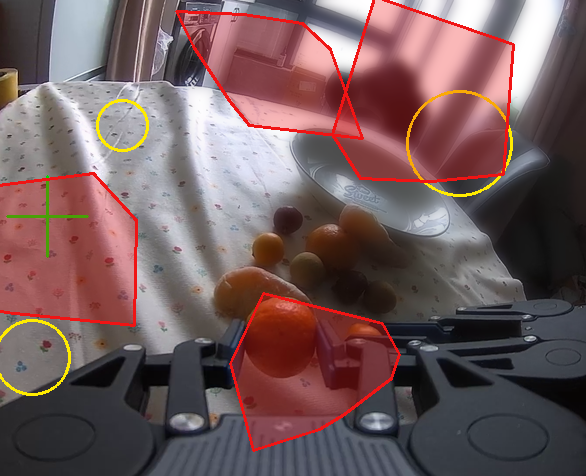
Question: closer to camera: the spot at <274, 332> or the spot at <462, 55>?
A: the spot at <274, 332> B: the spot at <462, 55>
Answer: A

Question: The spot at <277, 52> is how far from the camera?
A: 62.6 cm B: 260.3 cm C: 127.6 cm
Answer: B

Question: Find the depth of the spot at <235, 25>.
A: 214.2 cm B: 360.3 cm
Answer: A

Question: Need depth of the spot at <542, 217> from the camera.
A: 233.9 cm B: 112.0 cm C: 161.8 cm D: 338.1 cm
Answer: B

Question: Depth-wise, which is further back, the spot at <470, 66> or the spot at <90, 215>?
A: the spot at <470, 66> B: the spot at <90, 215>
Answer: A

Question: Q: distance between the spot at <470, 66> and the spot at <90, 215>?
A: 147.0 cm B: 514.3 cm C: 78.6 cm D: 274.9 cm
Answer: A

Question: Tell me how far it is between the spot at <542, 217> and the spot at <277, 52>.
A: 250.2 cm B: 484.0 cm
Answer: A

